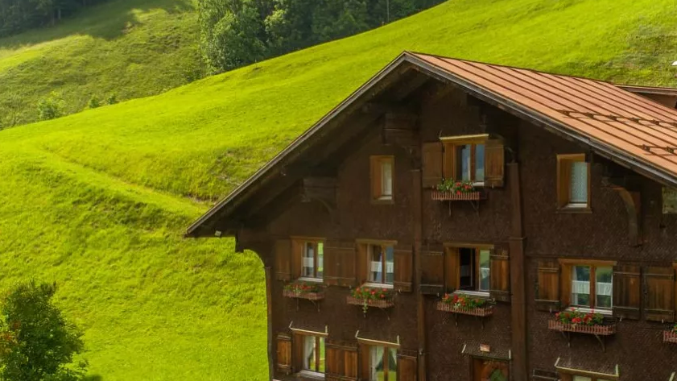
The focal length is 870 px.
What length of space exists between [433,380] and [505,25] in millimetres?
51476

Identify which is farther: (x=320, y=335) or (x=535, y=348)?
(x=320, y=335)

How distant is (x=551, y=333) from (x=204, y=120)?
47.6 m

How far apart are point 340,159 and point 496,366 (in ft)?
20.7

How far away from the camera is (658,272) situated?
14.0 meters

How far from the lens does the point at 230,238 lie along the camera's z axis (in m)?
42.7

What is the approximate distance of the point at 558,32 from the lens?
190 feet

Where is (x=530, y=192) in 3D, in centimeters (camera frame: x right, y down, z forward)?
(369, 4, 1637)

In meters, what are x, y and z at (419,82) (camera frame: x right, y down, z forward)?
(1.70, -2.23, 18.00)

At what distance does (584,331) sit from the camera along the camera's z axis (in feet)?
48.6

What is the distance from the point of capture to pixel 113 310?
132 feet

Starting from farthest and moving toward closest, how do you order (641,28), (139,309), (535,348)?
(641,28) → (139,309) → (535,348)

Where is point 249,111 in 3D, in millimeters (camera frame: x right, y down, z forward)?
(-5893, -5341, 60368)

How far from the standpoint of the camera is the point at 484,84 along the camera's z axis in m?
15.6

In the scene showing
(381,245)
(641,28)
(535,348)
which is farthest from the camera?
(641,28)

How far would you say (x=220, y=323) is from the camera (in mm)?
37103

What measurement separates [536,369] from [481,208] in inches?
132

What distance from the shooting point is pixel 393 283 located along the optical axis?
1948cm

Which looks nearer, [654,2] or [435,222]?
[435,222]

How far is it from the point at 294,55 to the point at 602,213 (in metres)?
63.5

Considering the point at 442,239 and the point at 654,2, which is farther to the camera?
the point at 654,2

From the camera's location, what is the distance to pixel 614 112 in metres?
16.1

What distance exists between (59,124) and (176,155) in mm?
20965
